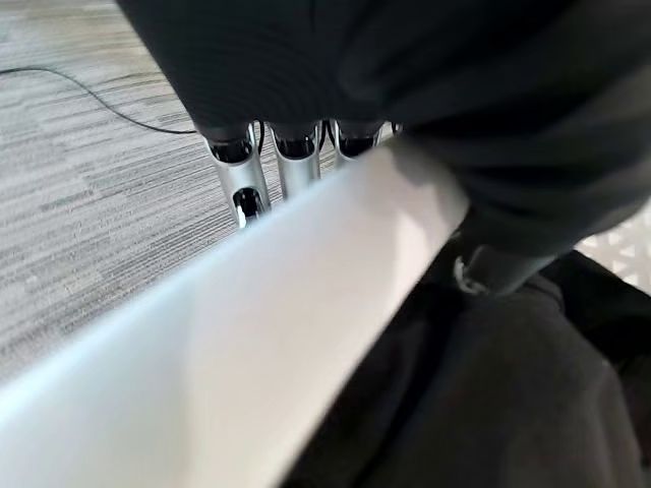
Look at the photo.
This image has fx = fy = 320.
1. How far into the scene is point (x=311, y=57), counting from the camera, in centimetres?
around 5.3 cm
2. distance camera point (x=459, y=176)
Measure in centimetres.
around 7.6 cm
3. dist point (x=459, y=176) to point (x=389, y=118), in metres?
around 0.025 m
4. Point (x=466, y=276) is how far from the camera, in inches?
around 4.0 in
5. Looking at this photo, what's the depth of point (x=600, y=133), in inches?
around 2.0 in
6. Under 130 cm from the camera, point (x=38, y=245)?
yep
